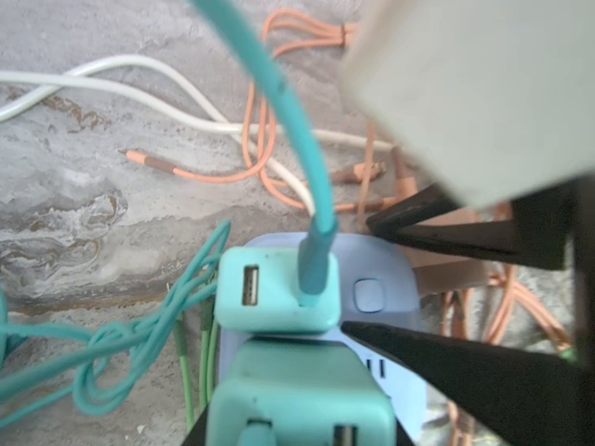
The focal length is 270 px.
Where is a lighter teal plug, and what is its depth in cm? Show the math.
Pixel: (297, 387)
Endpoints: (209, 406), (391, 406)
Span in the image = 391 − 209 = 182 px
Actual span ≈ 3.8 cm
Distance from the camera = focal length × actual span ÷ span in the image = 270 × 3.8 ÷ 182 = 5.6 cm
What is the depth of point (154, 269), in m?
0.16
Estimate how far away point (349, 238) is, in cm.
14.1
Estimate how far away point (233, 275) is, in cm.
8.7
